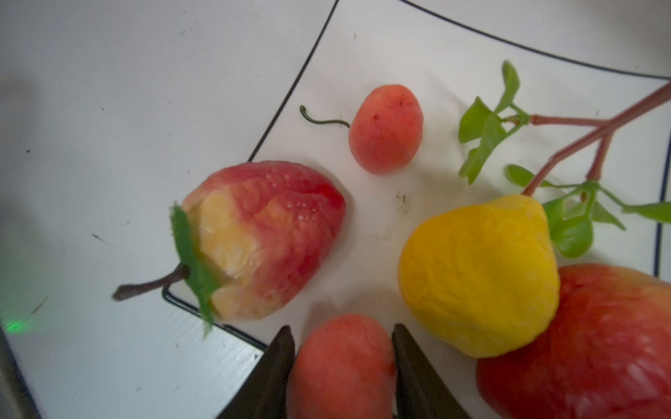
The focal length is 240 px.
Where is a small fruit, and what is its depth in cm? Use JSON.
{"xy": [341, 373], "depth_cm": 6.8}
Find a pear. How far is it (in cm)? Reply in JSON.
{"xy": [479, 276], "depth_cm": 7.8}
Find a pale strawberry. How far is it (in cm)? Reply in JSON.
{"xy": [262, 240], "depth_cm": 7.8}
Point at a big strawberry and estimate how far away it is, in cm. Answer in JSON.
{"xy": [588, 344], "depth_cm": 7.6}
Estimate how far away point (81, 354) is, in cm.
12.2
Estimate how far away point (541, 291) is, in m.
0.075
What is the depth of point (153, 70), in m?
0.170
